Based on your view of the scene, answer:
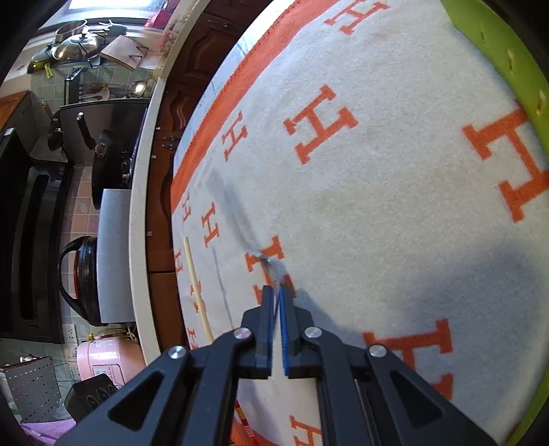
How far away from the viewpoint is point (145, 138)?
49.9 cm

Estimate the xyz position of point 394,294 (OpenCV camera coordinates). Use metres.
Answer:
(0.055, 0.027, 0.082)

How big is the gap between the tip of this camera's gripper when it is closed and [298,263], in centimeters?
2.4

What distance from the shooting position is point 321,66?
111 mm

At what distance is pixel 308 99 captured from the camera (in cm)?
12.3

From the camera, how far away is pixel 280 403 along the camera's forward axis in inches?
5.55

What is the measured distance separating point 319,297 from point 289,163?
8.9 centimetres

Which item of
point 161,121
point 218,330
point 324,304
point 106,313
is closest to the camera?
point 324,304

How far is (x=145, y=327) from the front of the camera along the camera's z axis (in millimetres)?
364

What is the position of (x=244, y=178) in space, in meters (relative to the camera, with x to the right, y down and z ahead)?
(-0.028, -0.052, 0.183)

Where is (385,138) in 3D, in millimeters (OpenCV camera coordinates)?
(54, -48, 84)

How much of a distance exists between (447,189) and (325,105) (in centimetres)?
8.9

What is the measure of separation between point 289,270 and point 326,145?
0.082m

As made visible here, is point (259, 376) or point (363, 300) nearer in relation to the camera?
point (259, 376)

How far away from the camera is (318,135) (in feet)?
0.385

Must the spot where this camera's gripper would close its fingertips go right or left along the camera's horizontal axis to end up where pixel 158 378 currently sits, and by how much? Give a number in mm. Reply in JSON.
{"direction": "left", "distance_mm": 44}

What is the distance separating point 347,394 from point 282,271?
10.0cm

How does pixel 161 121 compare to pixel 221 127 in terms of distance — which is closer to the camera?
pixel 221 127

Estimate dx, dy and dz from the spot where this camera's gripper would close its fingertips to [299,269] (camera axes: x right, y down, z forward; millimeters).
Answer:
(14, -16, 0)

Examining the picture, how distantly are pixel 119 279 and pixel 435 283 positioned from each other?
55.7 cm

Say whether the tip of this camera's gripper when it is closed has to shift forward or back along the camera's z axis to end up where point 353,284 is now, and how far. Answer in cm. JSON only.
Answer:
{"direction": "back", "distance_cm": 2.9}

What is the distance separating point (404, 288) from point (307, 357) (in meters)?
0.052

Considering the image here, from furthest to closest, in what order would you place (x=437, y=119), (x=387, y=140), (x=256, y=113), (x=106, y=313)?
(x=106, y=313)
(x=256, y=113)
(x=387, y=140)
(x=437, y=119)

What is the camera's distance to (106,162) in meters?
0.536

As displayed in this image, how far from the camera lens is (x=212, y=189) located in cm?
23.9

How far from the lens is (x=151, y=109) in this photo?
21.36 inches
